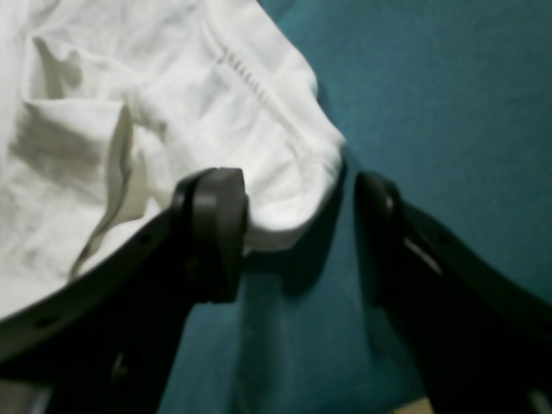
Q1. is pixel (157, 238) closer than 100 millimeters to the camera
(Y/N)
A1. Y

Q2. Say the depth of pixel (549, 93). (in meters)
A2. 0.098 meters

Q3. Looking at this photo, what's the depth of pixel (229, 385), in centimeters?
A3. 14.3 centimeters

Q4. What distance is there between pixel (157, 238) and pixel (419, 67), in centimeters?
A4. 11.3 centimeters

